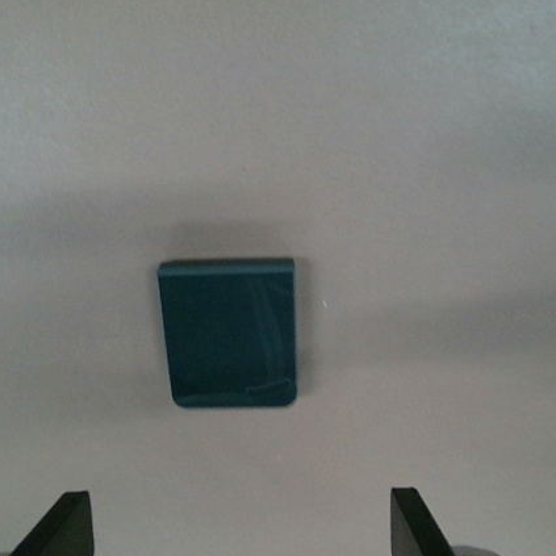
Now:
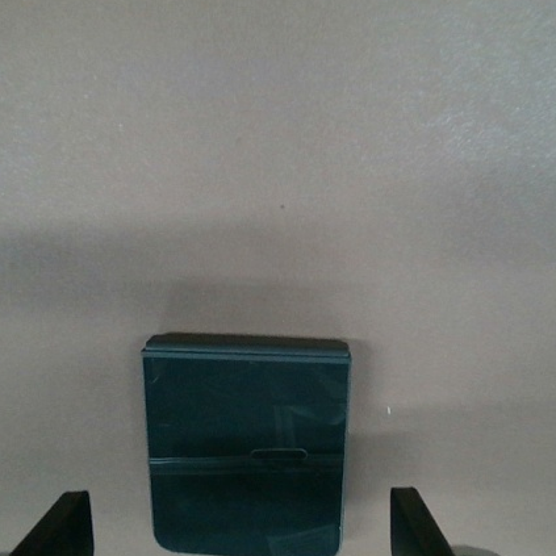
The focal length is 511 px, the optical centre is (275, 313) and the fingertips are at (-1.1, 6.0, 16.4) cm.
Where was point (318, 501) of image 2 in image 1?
[280, 365]
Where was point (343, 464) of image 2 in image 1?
[295, 342]
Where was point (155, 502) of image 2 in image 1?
[172, 377]
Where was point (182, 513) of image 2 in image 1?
[191, 380]
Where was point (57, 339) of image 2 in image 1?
[92, 271]
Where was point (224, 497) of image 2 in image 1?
[217, 367]
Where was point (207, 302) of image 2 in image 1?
[197, 237]
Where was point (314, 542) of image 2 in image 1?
[280, 392]
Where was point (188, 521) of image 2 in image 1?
[194, 385]
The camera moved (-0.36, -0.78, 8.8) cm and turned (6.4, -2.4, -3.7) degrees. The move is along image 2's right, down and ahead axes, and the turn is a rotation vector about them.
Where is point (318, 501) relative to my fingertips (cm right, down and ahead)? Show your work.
In image 1: (280, 365)
Lens distortion: small
Without the rotation = (280, 365) rotated by (-6.4, 2.4, 3.7) degrees = (296, 425)
Parallax in y = 425 − 501 = -76 px
Pixels from centre = 425 − 313 = 112 px
Depth = (focal length × move down − pixels from centre × move ahead) / parallax = (511 × (-0.78) − 112 × 8.8) / (-76) = (-398.58 − 985.6) / (-76) = -1384.18 / (-76) = 18.2 cm
Right of the camera = (x − centre x) × depth / focal length = (318 − 275) × 18.2 / 511 = 1.5 cm
Down from the camera = (y − centre y) × depth / focal length = (501 − 313) × 18.2 / 511 = 6.7 cm
Offset = (right, down, depth) − fingertips = (1.5, 6.7, 18.2) − (-1.1, 6.0, 16.4) = (2.6, 0.7, 1.8) cm
Between the fingers? no
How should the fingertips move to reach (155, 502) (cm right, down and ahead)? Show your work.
In image 1: (172, 377)
Lens distortion: small
Without the rotation = (172, 377) rotated by (-6.4, 2.4, 3.7) degrees = (186, 429)
Parallax in y = 429 − 502 = -73 px
Pixels from centre = 429 − 313 = 116 px
Depth = (focal length × move down − pixels from centre × move ahead) / parallax = (511 × (-0.78) − 116 × 8.8) / (-73) = (-398.58 − 1020.8) / (-73) = -1419.38 / (-73) = 19.4 cm
Right of the camera = (x − centre x) × depth / focal length = (155 − 275) × 19.4 / 511 = -4.6 cm
Down from the camera = (y − centre y) × depth / focal length = (502 − 313) × 19.4 / 511 = 7.2 cm
Offset = (right, down, depth) − fingertips = (-4.6, 7.2, 19.4) − (-1.1, 6.0, 16.4) = (-3.5, 1.2, 3.0) cm
Between the fingers? no
